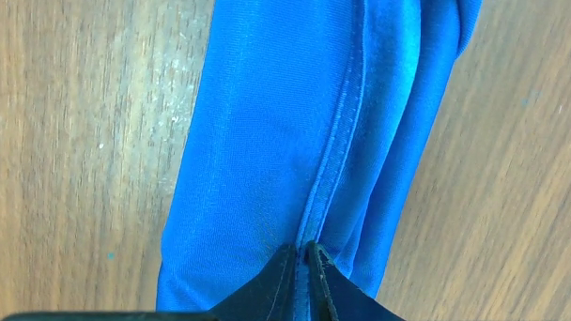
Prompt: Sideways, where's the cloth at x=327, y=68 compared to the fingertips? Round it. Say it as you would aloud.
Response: right by one centimetre

